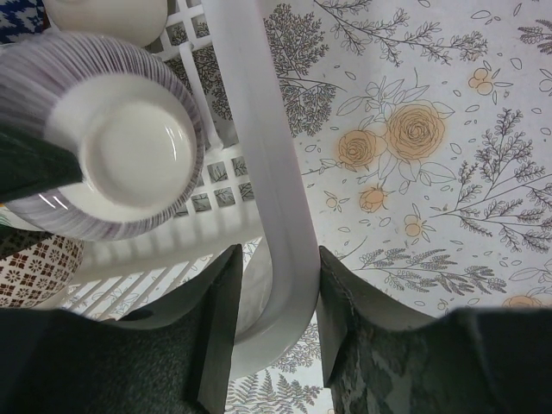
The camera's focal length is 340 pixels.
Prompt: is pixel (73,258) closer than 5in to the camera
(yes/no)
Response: No.

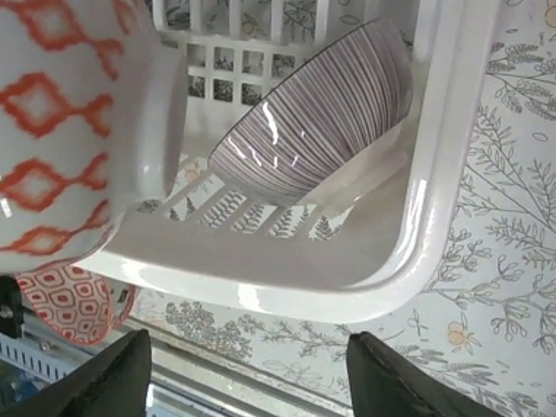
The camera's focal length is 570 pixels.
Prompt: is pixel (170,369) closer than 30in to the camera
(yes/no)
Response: Yes.

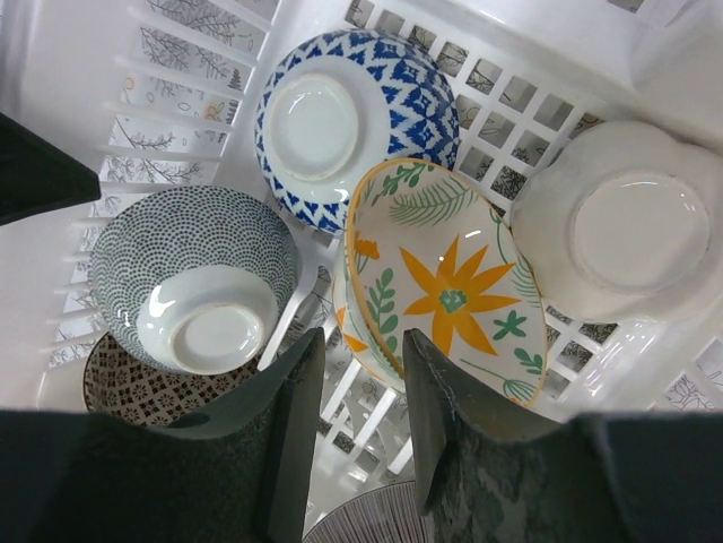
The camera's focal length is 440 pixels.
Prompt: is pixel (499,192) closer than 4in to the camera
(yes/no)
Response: No.

